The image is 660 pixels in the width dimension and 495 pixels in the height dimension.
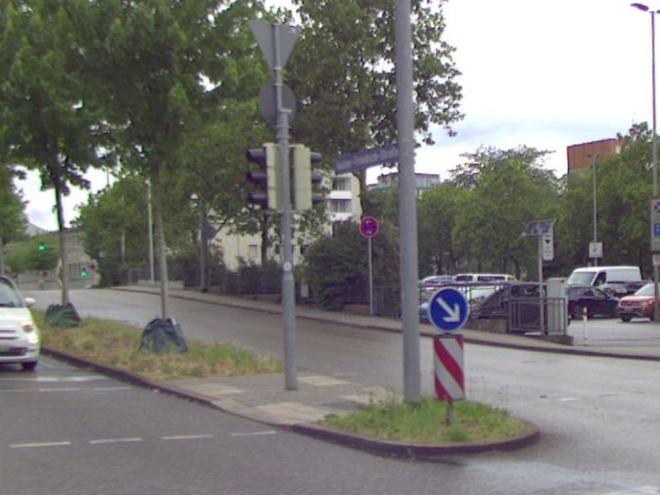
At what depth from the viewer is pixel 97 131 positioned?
23341mm

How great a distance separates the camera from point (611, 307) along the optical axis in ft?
139

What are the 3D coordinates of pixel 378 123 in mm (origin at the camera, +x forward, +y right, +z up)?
(33251, 1742, 4122)

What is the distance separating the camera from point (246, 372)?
561 inches

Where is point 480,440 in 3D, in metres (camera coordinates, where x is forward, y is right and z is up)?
(8.47, 1.36, -1.68)

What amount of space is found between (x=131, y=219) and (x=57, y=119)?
127 feet

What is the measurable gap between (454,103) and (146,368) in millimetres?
20291

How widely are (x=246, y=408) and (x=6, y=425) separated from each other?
2.78 m

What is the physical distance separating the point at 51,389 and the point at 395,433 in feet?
18.5

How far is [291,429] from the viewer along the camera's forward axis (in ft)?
32.3

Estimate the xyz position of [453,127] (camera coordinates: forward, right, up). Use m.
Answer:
(33.32, 4.36, 4.01)

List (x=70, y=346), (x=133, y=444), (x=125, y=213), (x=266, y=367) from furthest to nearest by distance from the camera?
(x=125, y=213)
(x=70, y=346)
(x=266, y=367)
(x=133, y=444)

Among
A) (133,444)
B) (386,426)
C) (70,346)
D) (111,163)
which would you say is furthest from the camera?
(111,163)

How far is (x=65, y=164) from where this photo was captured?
2276 centimetres

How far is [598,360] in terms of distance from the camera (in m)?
17.4

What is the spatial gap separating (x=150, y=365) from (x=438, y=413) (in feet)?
21.3

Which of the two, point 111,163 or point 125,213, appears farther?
point 125,213

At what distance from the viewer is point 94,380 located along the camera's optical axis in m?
13.7

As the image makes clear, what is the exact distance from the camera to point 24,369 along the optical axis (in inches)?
589

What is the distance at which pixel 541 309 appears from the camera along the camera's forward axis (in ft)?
76.8

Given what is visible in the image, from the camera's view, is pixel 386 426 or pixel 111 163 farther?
pixel 111 163

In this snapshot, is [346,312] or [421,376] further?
[346,312]

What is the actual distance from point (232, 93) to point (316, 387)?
217 inches
